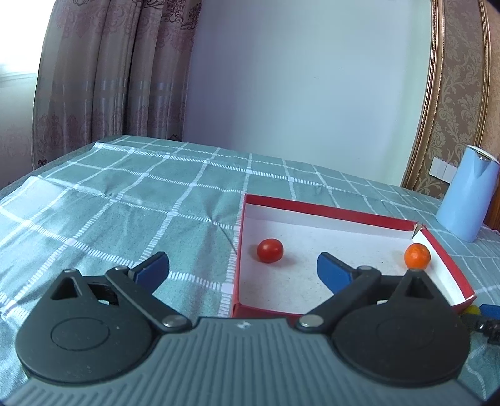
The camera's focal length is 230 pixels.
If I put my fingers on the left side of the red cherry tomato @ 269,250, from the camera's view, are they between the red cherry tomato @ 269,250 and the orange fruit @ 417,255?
no
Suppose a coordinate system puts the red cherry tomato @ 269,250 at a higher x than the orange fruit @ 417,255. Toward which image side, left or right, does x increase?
left
